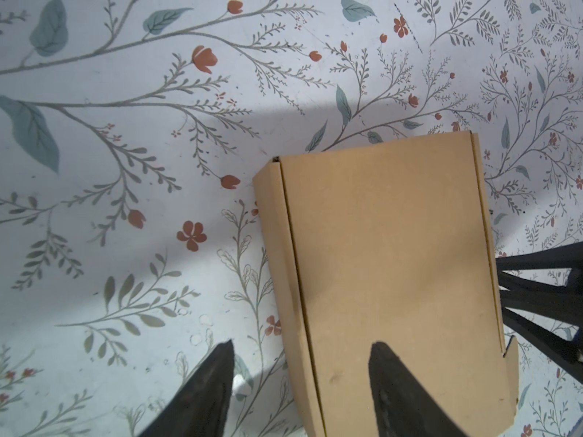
What is the full left/right, up/down, forward/back move of the jaws toward the box at 376,216? Reply in plain English. 0.040 m to the right, 0.026 m up and 0.061 m forward in the hand's frame.
